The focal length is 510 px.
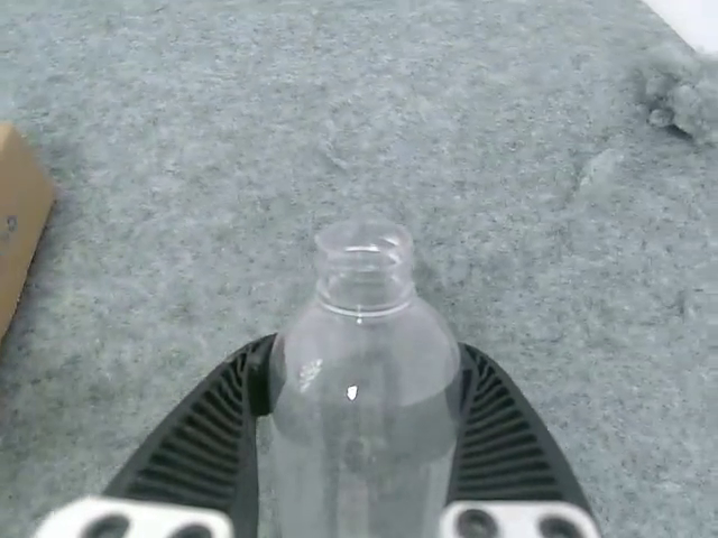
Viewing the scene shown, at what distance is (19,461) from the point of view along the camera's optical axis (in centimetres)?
20.4

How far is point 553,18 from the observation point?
347 millimetres

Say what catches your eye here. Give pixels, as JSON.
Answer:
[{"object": "uncapped bottle", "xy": [361, 370]}]

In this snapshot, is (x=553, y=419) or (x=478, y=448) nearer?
(x=478, y=448)

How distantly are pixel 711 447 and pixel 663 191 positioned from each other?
13.8 centimetres

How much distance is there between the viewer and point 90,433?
0.704 feet

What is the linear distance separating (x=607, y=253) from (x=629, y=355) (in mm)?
55

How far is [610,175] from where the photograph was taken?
28.8 centimetres

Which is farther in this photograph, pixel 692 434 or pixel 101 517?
pixel 692 434

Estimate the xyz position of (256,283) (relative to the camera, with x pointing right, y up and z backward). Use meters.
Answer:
(-0.048, -0.008, -0.251)

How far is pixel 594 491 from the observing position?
21.3 centimetres

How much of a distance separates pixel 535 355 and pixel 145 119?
0.247m

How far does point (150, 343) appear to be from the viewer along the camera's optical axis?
23.6cm

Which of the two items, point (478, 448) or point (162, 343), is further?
point (162, 343)

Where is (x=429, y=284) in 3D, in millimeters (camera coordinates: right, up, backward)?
(38, -8, -255)

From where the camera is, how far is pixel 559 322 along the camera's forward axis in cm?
24.8

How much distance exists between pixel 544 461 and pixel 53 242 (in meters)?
0.249

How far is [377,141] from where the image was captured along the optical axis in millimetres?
297
